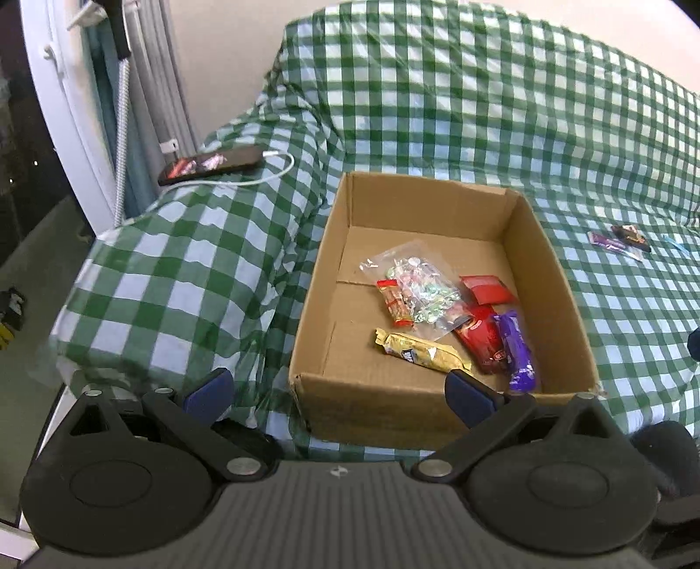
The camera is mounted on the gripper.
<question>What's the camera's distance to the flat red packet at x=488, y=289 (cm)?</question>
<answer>approximately 39.7 centimeters</answer>
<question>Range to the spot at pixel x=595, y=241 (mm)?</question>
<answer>approximately 518 millimeters</answer>
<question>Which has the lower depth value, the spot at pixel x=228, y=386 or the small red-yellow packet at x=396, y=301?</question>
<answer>the spot at pixel x=228, y=386</answer>
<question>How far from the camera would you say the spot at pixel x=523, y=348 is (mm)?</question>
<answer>approximately 311 millimeters</answer>
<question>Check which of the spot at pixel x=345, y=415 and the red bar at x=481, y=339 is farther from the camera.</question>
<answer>the red bar at x=481, y=339</answer>
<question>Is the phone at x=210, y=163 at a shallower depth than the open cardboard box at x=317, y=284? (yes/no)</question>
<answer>no</answer>
